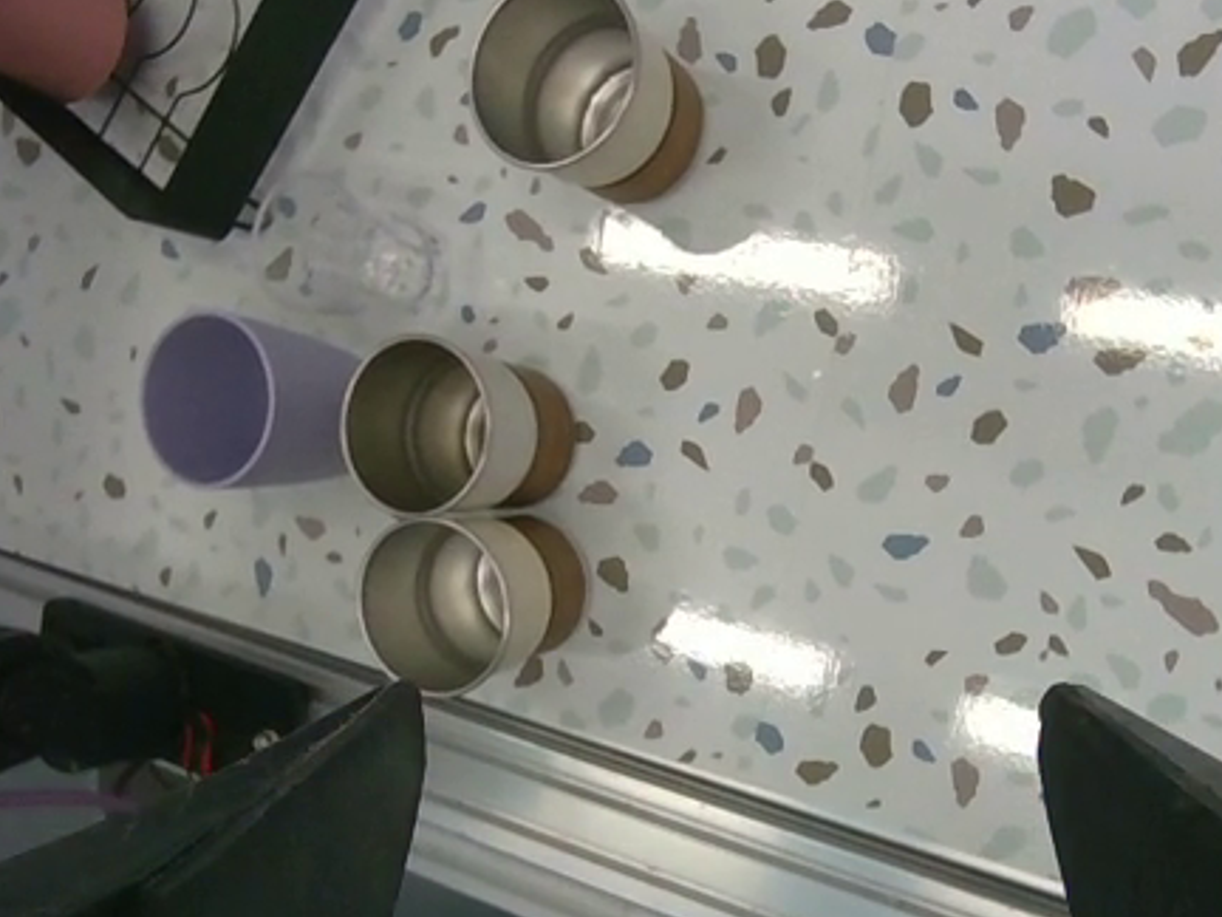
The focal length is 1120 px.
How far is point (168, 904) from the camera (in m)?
0.083
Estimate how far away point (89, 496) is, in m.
0.658
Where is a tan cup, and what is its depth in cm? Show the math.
Pixel: (581, 100)
Edge pixels: (478, 41), (700, 125)
Span in the image = sqrt((700 - 478)^2 + (125 - 41)^2) = 237 px
Real span: about 9.8 cm
Distance from the camera = focal length * real span / span in the image = 1120 * 9.8 / 237 = 46.3 cm
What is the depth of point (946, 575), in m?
0.474
